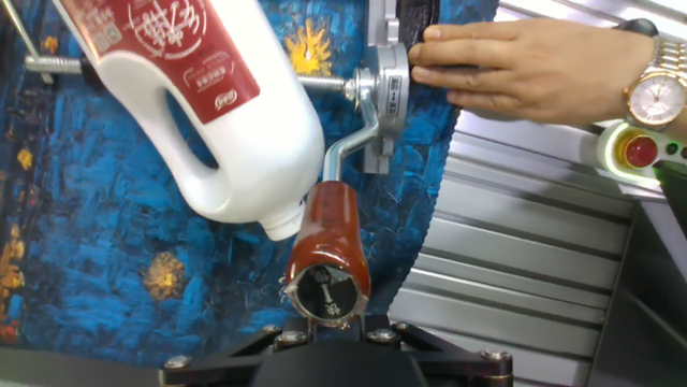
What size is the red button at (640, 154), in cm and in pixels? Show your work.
Physical size ≈ 2.6 cm
Opposite edges: (640, 138), (640, 167)
Apparent size = 167 − 138 = 29 px
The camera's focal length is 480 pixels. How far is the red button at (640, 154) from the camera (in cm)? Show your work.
Distance from the camera = focal length × physical size ÷ apparent size = 480 × 2.6 ÷ 29 = 43.0 cm
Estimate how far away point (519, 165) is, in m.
0.477
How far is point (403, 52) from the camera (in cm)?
36.4
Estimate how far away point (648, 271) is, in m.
0.510
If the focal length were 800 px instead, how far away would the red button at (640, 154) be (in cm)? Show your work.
Distance from the camera = focal length × physical size ÷ apparent size = 800 × 2.6 ÷ 29 = 71.7 cm
